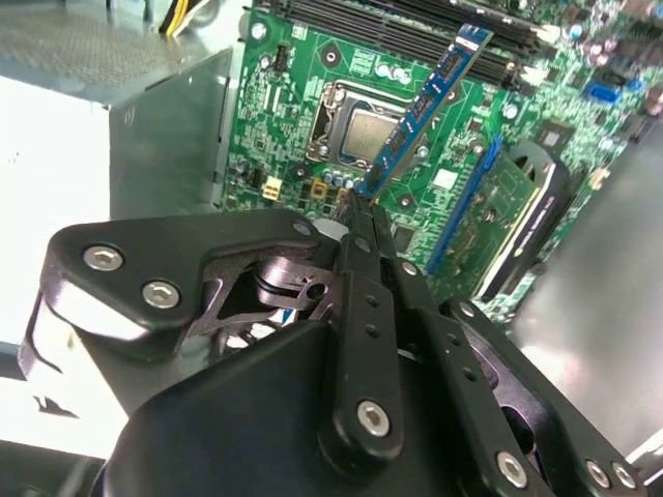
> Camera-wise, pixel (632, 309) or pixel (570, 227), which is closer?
Pixel (632, 309).
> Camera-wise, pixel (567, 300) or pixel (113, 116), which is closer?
Pixel (113, 116).
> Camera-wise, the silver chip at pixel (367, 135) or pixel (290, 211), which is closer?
Pixel (290, 211).
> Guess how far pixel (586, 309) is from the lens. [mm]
261 mm.
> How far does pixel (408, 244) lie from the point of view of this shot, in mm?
304 mm.
